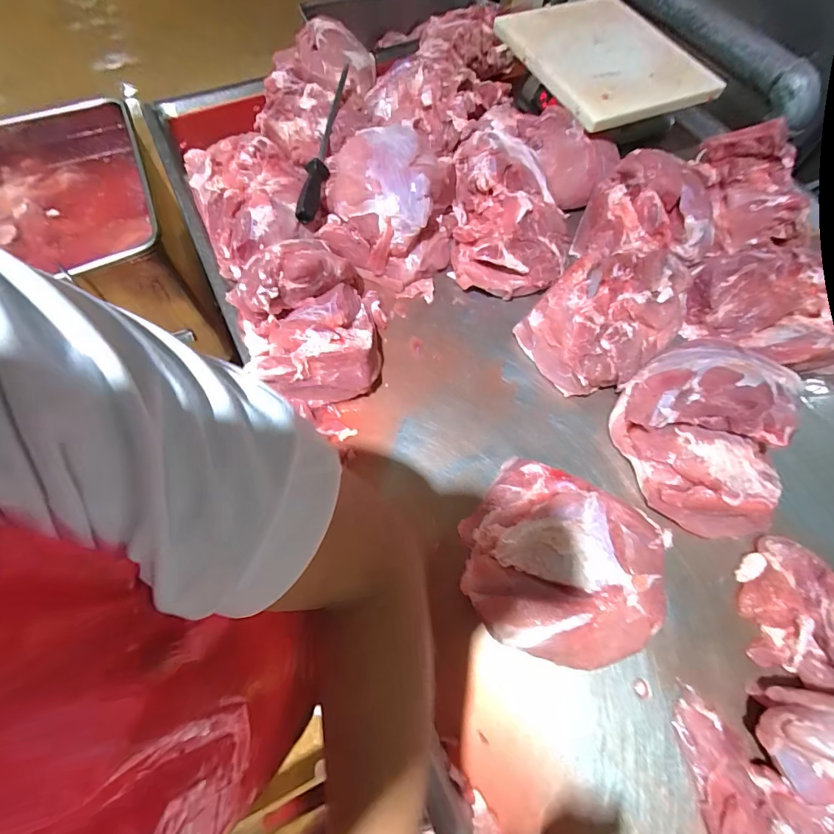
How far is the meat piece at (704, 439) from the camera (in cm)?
56.3
